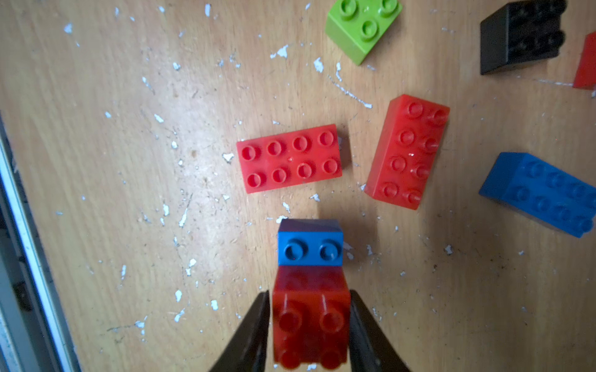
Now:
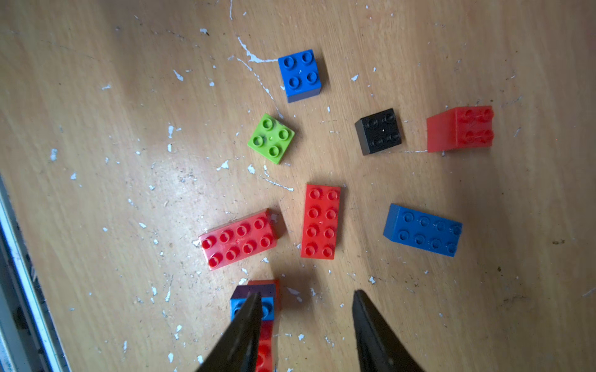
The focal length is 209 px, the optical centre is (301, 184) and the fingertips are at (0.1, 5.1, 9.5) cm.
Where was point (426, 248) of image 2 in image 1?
[546, 218]
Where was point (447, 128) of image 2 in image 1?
out of view
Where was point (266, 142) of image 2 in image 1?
[358, 14]
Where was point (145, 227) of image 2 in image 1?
[162, 121]
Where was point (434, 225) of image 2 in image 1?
[566, 189]
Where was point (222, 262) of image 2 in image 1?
[265, 185]
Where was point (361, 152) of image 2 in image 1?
[479, 69]
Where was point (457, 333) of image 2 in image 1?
[537, 334]
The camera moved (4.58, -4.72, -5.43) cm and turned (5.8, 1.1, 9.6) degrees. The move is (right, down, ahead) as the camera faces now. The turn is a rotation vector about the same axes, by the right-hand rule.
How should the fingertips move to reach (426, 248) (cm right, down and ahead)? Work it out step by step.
Match in image 1: (546, 218)
Lens distortion: small
Without the rotation = (546, 218) rotated by (-5.8, -1.1, -9.6) degrees = (543, 198)
Parallax in x = 543 - 426 = 117 px
Pixels from centre = 543 - 301 = 242 px
Depth = (focal length * move right - pixels from centre * move ahead) / parallax = (209 * 4.58 - 242 * (-5.43)) / 117 = (957.22 - (-1314.06)) / 117 = 2271.28 / 117 = 19.4 cm
Right of the camera: about 11.6 cm
Down from the camera: about 5.5 cm
From the fingertips = (right, down, depth) - fingertips = (11.6, 5.5, 19.4) - (0.1, 5.1, 9.5) = (11.5, 0.4, 9.9) cm
Between the fingers? no
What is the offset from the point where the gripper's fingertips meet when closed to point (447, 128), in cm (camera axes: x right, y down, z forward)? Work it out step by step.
Match in image 1: out of view, so can't triangulate
Depth: about 17.9 cm
Right of the camera: about 12.5 cm
Down from the camera: about -4.5 cm
From the fingertips = (right, down, depth) - fingertips = (12.5, -4.5, 17.9) - (0.1, 5.1, 9.5) = (12.4, -9.6, 8.4) cm
Between the fingers? no
